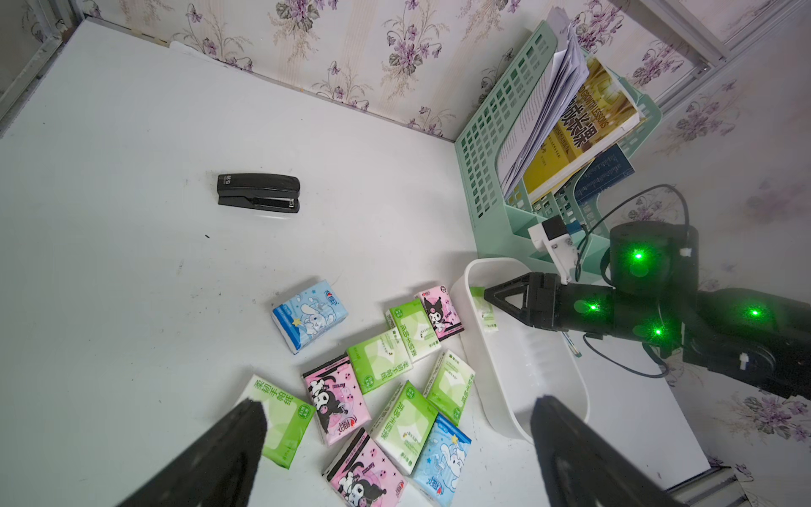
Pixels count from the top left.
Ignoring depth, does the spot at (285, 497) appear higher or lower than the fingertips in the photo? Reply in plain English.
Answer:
The spot at (285, 497) is lower in the photo.
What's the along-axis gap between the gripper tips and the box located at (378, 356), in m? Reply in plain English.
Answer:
The forward offset of the box located at (378, 356) from the gripper's fingertips along the gripper's axis is 0.196 metres.
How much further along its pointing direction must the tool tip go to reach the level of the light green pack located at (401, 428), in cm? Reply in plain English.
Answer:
Only counting the approach direction, the light green pack located at (401, 428) is forward of the fingertip plane by 13.9 centimetres.
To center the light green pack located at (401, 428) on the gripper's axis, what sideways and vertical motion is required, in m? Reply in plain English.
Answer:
To center the light green pack located at (401, 428) on the tool axis, the gripper moves 0.001 metres to the right and 0.226 metres down.
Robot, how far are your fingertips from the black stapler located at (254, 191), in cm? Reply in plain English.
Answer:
The distance separating the black stapler located at (254, 191) from the fingertips is 36.5 centimetres.
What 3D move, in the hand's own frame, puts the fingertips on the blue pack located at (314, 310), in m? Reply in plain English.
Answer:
In the gripper's frame, the offset from the fingertips to the blue pack located at (314, 310) is 0.106 metres to the left, 0.133 metres down and 0.219 metres forward.
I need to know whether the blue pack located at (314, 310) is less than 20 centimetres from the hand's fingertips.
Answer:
Nope
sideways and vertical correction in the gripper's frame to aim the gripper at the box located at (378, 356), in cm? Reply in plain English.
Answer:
The in-plane displacement from the gripper axis to the box located at (378, 356) amounts to 2.7 centimetres to the left and 18.1 centimetres down.
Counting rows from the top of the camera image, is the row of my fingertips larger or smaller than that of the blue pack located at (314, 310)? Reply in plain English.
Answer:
The row number is larger for the fingertips.
